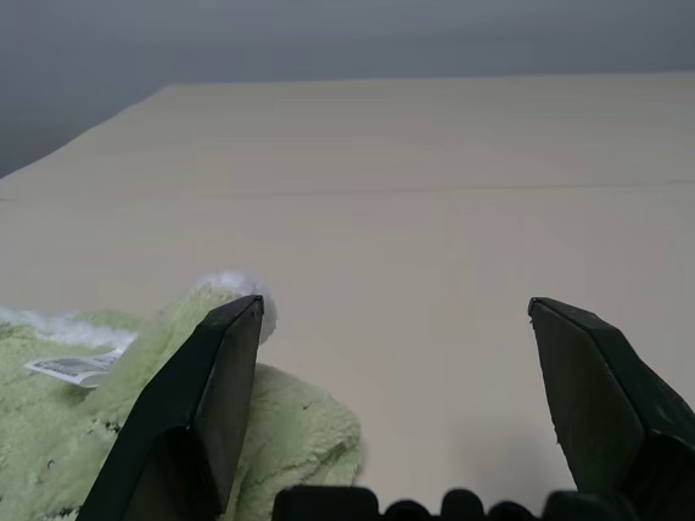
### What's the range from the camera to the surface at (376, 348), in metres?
That's 0.218 m.

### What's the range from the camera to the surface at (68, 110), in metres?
That's 0.851 m.

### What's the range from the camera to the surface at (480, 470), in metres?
That's 0.161 m.

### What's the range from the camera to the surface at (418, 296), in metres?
That's 0.254 m.

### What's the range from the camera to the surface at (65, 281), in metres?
That's 0.280 m.

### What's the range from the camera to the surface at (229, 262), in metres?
That's 0.293 m.

